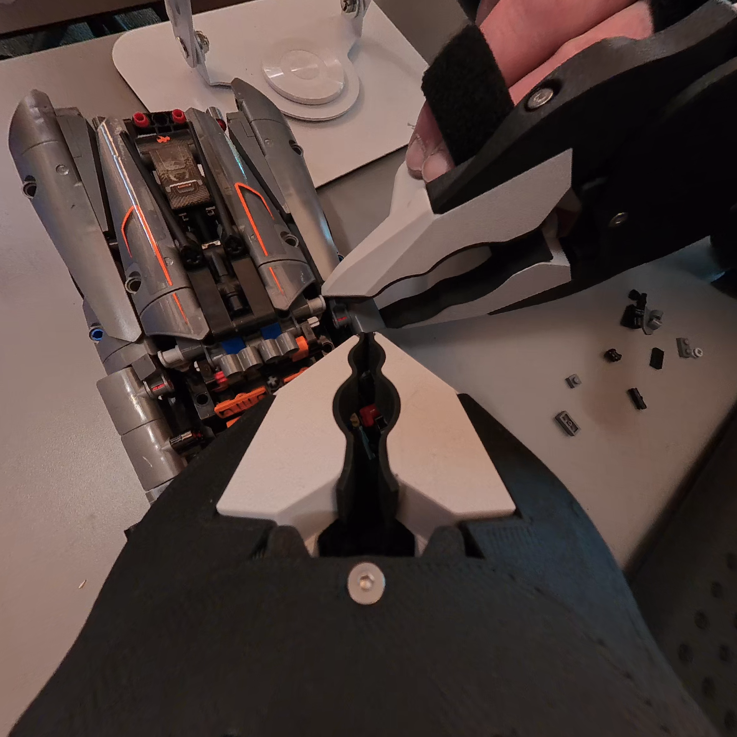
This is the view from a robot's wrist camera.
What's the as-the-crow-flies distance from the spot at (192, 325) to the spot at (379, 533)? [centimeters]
11.4
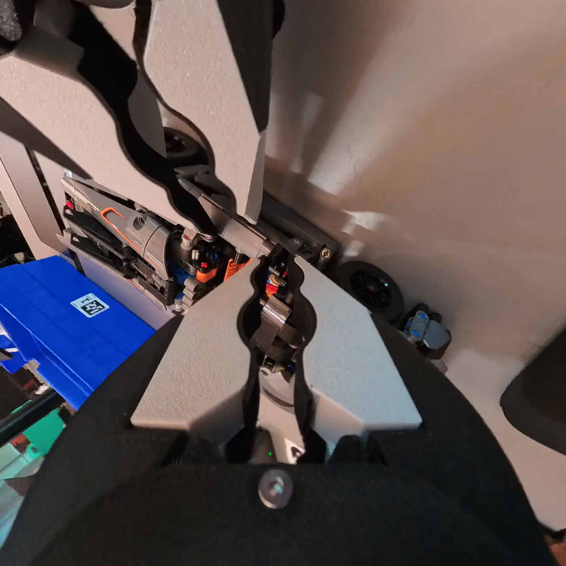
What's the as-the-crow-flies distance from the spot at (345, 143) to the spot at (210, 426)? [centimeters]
14.7
